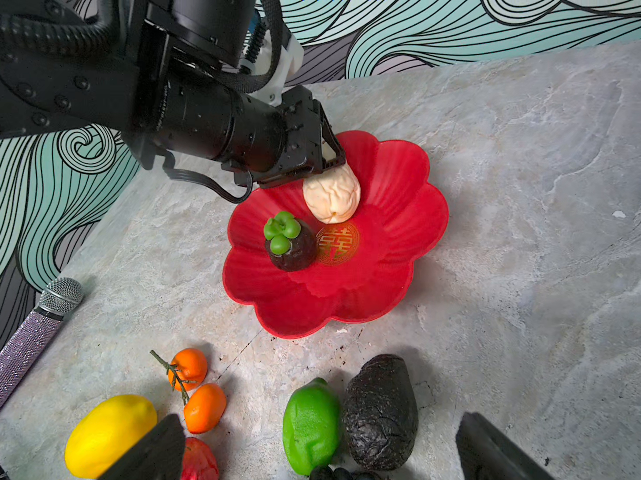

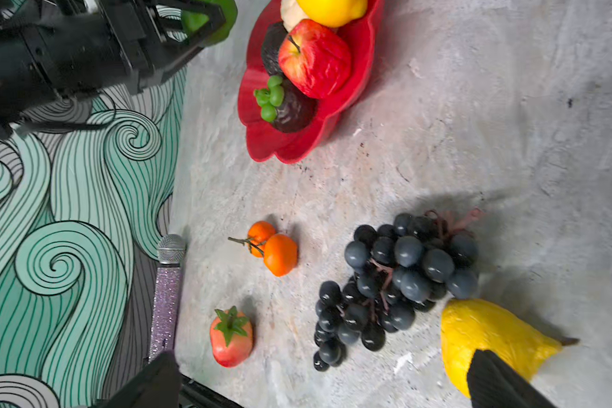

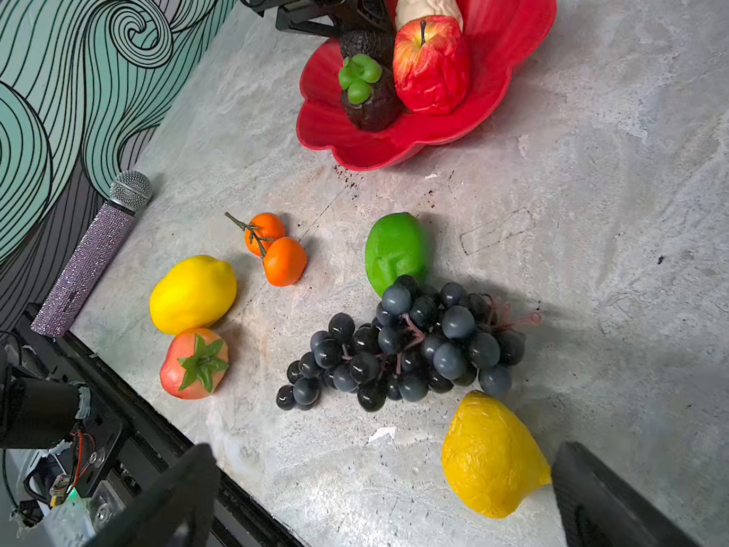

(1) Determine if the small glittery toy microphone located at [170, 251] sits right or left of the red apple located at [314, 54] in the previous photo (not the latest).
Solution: left
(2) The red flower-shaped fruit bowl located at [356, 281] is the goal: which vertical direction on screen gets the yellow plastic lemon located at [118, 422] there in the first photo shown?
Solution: up
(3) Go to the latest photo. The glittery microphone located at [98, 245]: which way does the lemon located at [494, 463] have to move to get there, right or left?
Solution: left
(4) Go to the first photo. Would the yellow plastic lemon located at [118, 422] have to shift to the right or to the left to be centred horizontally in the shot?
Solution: right
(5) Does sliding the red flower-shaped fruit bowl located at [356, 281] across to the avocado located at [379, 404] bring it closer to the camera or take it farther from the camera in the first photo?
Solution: closer
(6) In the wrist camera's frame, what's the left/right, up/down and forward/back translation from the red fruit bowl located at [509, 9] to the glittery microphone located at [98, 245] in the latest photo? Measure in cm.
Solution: left: 51.8 cm, down: 19.9 cm, forward: 17.5 cm
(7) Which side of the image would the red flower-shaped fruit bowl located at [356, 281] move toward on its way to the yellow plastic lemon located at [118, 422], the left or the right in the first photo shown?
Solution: left
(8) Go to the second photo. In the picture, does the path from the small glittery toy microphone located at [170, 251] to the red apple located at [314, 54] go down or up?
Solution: up
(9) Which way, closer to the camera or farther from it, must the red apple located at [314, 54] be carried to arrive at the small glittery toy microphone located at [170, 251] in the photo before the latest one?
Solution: farther
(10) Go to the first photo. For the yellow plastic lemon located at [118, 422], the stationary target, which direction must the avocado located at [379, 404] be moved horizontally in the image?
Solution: left
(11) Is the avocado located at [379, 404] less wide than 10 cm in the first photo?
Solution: yes
